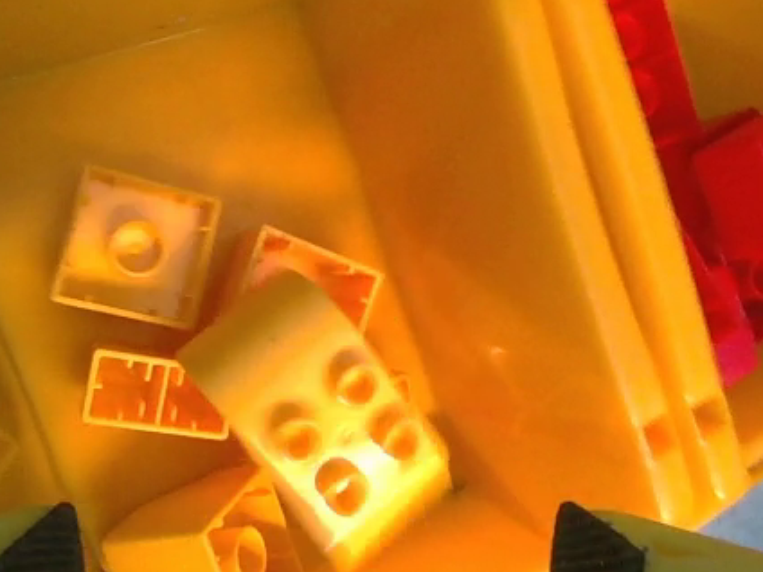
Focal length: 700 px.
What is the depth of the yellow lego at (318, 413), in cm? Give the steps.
Physical span ~ 6.4 cm
Opposite edges: (235, 306), (404, 525)
Span in pixels = sqrt((404 - 235)**2 + (525 - 306)**2) = 277 px
Distance from the camera = focal length * physical span / span in pixels = 700 * 6.4 / 277 = 16.2 cm
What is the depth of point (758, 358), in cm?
21.1
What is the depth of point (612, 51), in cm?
12.2
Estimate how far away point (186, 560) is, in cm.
14.8
